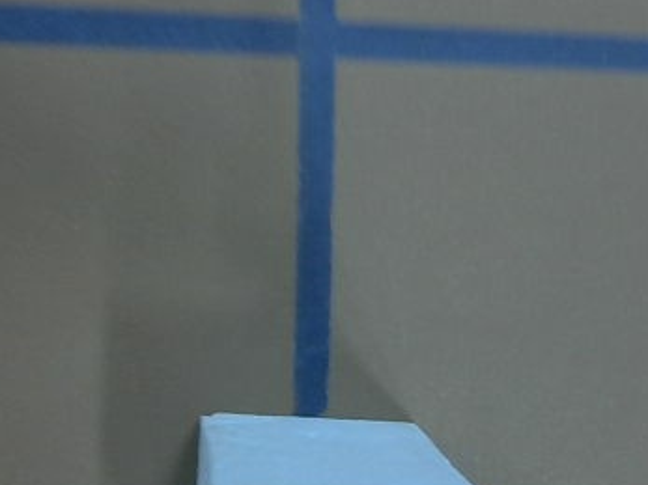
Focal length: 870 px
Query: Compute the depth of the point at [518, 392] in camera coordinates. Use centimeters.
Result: Approximately 24.8 cm.
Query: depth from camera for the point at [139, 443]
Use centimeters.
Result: Approximately 23.5 cm.
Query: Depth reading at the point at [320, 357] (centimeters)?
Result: Approximately 23.9 cm.
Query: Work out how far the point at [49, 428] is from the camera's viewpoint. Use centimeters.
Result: Approximately 23.1 cm.
